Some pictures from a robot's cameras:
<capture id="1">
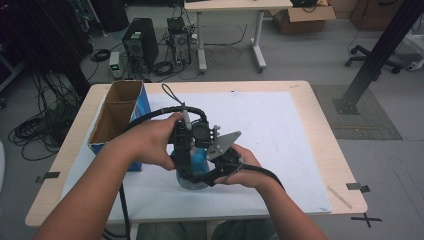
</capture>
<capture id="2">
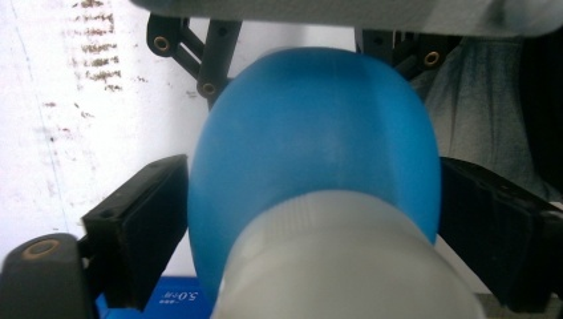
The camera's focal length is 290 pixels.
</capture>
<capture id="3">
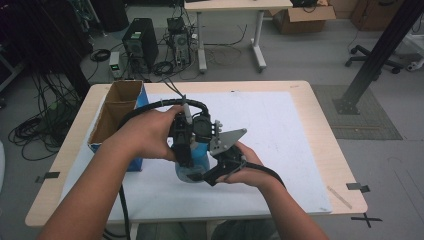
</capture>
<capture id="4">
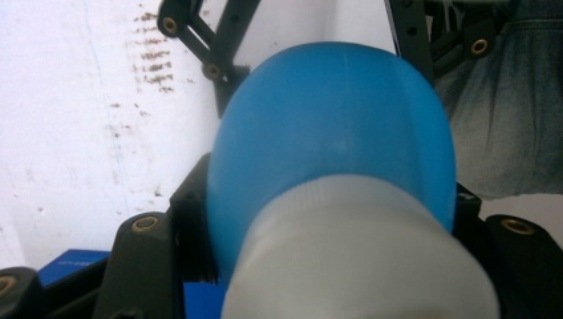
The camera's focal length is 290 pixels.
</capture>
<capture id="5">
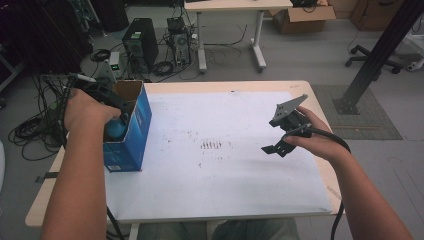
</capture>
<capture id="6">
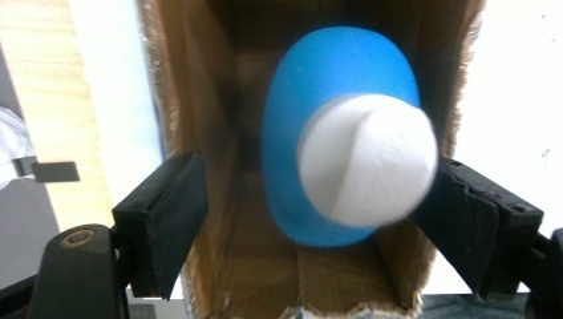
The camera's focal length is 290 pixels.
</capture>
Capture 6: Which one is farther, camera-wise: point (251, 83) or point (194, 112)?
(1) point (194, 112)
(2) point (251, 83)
(2)
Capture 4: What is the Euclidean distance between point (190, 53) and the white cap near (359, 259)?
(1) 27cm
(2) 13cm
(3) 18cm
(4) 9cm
(1)
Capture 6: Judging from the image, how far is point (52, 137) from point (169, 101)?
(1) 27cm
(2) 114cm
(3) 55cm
(1)
